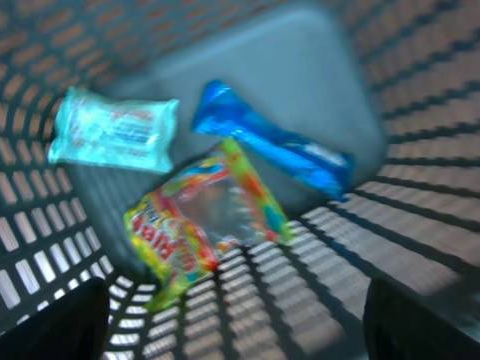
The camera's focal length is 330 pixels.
1. Sweeping the teal packet located at [112, 127] closer to the yellow-edged packet located at [201, 216]: fingers go on which side of the teal packet located at [112, 127], right or left, in the camera view?
Left.
2. If a robot used the teal packet located at [112, 127]'s position as its estimate of where the blue packet located at [276, 150] is, which way would that estimate be off in the image, right or left?
Left.
3. Would a leftward sideways sweep of the gripper, in the camera's view, be the direction that could clip the blue packet located at [276, 150]?
No.
4. Discarding the one that sits lower in the picture, which of the yellow-edged packet located at [201, 216] or the blue packet located at [276, 150] is kept?
The blue packet.
